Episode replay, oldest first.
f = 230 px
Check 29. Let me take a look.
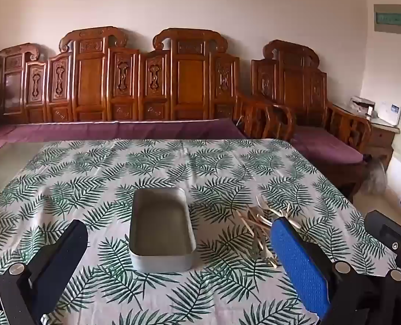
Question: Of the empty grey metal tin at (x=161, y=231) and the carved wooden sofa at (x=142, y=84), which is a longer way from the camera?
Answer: carved wooden sofa

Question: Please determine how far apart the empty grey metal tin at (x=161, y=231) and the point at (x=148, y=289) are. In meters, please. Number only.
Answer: 0.153

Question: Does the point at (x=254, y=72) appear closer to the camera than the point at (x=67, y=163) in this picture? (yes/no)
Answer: no

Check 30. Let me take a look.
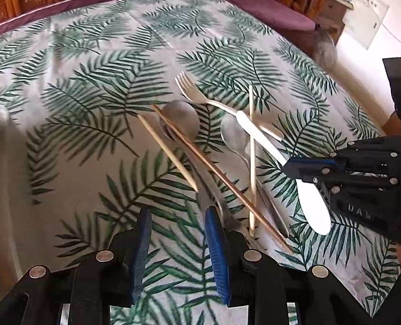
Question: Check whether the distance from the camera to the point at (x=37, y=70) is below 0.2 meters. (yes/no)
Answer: no

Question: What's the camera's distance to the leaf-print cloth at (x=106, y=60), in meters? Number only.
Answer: 0.301

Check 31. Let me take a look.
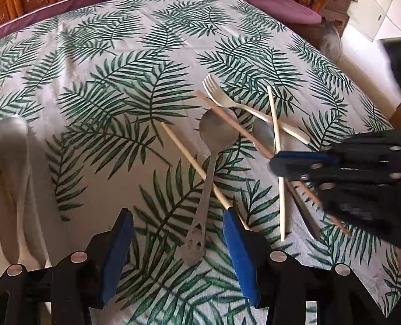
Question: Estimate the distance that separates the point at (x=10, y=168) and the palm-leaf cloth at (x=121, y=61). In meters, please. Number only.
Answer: 0.215

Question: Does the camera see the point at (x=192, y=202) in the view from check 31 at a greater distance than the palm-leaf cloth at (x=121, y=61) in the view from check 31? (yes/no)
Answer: no

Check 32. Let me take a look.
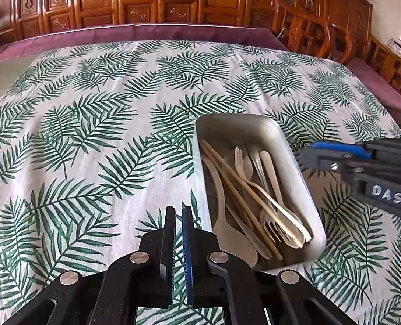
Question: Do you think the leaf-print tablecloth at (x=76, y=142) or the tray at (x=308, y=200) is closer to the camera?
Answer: tray

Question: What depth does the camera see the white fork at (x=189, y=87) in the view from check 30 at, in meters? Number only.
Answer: 0.277

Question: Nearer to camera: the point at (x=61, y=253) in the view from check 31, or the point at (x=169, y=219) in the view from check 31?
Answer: point at (x=61, y=253) in the view from check 31

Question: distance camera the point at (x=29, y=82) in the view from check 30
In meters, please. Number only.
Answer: 0.256

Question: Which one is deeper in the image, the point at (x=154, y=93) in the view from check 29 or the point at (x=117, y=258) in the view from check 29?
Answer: point at (x=154, y=93) in the view from check 29

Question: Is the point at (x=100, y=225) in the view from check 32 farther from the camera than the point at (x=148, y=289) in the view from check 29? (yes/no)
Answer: no

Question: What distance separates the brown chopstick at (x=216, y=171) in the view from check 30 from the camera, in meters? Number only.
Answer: 0.221

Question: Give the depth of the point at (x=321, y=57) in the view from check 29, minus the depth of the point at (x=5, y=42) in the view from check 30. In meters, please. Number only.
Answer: 1.287

